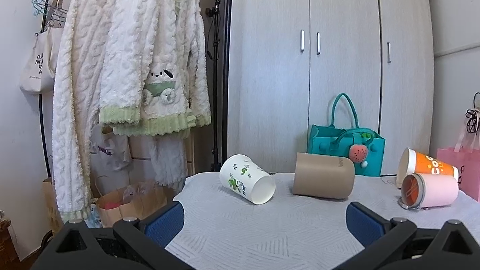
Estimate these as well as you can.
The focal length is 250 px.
(1) Checking: how far is the orange cup at 412,162 from my camera right now? A rough figure will do.
Solution: 46 centimeters
(2) Checking: how far is the beige tumbler at 320,176 from my camera right now? A rough figure will do.
Solution: 42 centimeters
(3) Checking: how far is the teal bag at 327,141 from my camera right now? A rough figure will do.
Solution: 89 centimeters
(4) Checking: how far is the white paper cup at 241,176 from my camera right now? A rough figure will do.
Solution: 41 centimeters
(5) Checking: how far is the brown paper bag at 145,205 from my camera right now? A rough figure will do.
Solution: 95 centimeters
(6) Would you say the beige tumbler at 320,176 is wider than 10 centimeters? (Y/N)
Solution: N
